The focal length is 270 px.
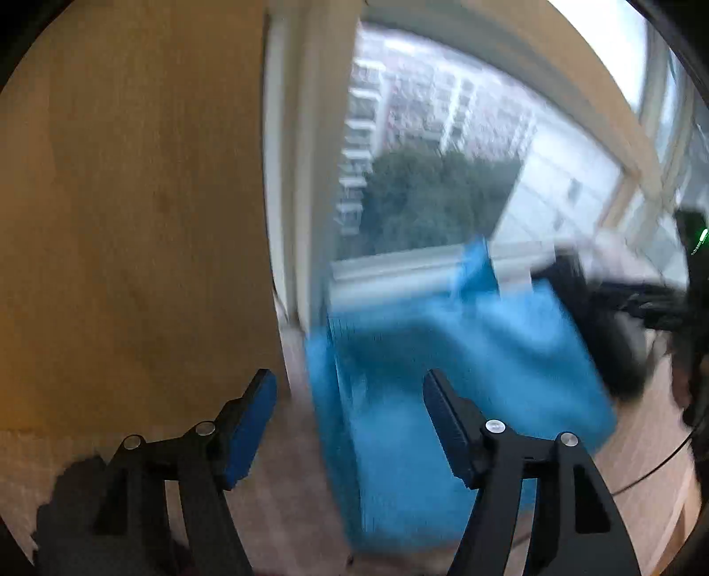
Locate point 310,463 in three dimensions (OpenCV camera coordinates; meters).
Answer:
(-0.037, 0.151, 0.217)

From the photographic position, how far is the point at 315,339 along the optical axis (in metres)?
0.307

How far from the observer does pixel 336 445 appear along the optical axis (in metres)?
0.230

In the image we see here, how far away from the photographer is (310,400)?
0.260m

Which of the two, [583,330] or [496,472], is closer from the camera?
[496,472]

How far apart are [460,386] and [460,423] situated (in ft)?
0.673

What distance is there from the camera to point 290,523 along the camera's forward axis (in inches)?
6.85

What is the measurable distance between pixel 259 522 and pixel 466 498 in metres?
0.186

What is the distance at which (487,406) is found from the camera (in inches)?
9.33

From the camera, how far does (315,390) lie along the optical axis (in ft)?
0.875

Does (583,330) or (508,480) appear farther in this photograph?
(583,330)

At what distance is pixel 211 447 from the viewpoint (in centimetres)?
6.4

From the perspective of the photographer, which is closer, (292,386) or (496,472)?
(496,472)

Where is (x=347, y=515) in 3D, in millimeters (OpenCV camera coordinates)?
(-3, 191, 184)

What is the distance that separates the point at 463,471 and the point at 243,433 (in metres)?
0.071

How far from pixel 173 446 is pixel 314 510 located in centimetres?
18.9

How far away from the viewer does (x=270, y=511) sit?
18.0cm
